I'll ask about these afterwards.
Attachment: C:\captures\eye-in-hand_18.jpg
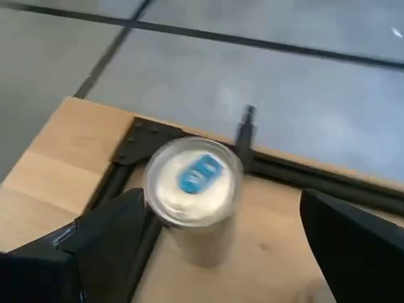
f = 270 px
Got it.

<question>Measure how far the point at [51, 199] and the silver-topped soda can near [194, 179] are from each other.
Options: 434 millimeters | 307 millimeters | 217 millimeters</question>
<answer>217 millimeters</answer>
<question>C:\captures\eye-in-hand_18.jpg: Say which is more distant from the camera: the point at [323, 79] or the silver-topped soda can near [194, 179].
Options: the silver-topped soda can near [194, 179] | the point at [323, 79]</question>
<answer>the point at [323, 79]</answer>
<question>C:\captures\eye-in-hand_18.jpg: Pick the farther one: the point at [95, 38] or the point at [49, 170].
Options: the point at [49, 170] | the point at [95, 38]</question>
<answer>the point at [95, 38]</answer>
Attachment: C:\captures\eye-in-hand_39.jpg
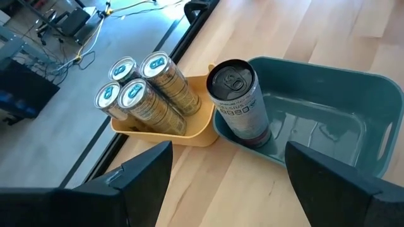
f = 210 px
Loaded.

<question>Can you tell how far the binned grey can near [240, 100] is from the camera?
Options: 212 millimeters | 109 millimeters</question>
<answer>212 millimeters</answer>
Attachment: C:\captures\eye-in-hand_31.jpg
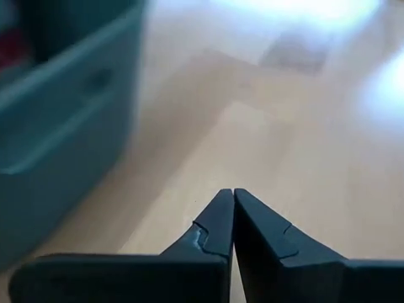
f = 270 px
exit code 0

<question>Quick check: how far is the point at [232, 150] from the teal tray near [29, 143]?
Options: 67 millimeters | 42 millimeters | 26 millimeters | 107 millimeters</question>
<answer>107 millimeters</answer>
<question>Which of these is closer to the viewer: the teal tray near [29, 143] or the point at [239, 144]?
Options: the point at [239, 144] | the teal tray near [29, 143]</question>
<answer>the teal tray near [29, 143]</answer>
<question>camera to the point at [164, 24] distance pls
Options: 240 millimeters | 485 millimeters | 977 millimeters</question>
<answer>240 millimeters</answer>
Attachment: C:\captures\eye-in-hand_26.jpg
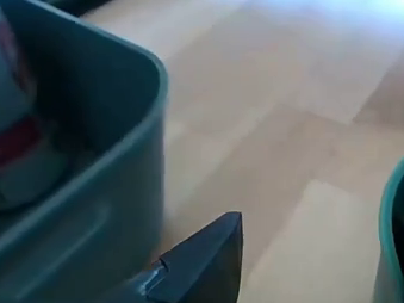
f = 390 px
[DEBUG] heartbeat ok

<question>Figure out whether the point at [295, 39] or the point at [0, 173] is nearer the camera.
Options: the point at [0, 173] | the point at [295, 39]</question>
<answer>the point at [0, 173]</answer>
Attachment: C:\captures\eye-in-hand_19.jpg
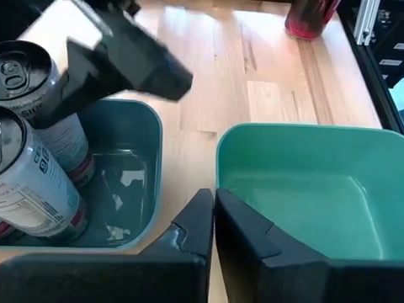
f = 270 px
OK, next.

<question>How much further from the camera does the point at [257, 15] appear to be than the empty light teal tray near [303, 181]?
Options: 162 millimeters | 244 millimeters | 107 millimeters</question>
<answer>162 millimeters</answer>
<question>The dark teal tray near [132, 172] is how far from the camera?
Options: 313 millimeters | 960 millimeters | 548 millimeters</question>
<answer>313 millimeters</answer>
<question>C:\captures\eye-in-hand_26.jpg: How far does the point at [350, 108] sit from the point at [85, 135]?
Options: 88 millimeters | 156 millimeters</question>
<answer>156 millimeters</answer>
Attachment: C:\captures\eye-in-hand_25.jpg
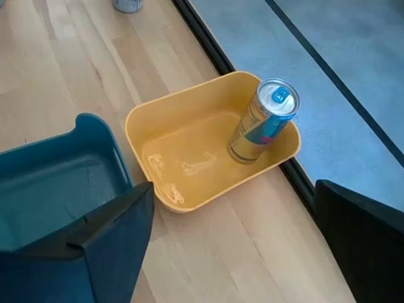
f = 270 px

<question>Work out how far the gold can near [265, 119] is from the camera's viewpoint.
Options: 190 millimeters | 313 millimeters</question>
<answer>313 millimeters</answer>
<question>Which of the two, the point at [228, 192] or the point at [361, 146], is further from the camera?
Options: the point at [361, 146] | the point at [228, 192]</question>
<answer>the point at [361, 146]</answer>
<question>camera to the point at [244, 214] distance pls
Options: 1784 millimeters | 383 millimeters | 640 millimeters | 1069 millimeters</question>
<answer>383 millimeters</answer>
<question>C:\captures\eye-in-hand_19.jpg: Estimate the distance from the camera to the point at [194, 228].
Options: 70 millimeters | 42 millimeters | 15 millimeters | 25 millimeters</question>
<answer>70 millimeters</answer>
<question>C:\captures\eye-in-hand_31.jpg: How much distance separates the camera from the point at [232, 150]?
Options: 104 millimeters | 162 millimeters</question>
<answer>162 millimeters</answer>
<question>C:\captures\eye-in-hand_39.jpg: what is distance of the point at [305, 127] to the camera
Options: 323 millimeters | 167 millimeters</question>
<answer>323 millimeters</answer>
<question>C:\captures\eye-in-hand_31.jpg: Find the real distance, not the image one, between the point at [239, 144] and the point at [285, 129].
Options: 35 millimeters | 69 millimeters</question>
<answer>35 millimeters</answer>
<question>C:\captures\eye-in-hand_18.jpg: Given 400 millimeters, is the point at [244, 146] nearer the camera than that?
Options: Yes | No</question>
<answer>Yes</answer>
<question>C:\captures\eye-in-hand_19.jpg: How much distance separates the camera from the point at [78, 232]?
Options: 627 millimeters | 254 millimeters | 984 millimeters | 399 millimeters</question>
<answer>254 millimeters</answer>
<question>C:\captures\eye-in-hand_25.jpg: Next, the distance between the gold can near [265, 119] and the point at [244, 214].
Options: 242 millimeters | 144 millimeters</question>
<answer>144 millimeters</answer>
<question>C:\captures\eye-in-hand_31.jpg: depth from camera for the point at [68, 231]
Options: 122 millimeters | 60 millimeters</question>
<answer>122 millimeters</answer>
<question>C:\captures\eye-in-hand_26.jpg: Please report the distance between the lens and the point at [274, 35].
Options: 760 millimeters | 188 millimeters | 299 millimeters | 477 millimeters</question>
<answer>299 millimeters</answer>
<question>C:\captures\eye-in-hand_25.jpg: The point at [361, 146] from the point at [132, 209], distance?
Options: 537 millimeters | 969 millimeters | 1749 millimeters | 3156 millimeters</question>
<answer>1749 millimeters</answer>
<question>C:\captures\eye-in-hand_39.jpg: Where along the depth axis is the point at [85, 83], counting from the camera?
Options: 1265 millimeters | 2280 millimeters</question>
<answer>2280 millimeters</answer>
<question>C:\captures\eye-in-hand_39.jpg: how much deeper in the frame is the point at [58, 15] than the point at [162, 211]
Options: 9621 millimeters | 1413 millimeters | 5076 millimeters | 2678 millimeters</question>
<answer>2678 millimeters</answer>
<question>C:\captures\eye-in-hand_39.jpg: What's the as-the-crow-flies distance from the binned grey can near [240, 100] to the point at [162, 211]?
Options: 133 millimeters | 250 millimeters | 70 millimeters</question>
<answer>250 millimeters</answer>
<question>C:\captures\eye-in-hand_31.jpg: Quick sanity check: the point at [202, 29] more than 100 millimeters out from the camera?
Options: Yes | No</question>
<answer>Yes</answer>
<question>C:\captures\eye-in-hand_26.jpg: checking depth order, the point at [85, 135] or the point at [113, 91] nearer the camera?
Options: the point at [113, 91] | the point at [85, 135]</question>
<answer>the point at [113, 91]</answer>
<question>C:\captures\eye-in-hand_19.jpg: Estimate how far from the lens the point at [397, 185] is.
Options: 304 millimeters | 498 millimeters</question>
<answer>304 millimeters</answer>
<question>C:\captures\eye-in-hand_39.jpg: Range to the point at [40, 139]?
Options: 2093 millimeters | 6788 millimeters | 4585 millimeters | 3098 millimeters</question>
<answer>2093 millimeters</answer>
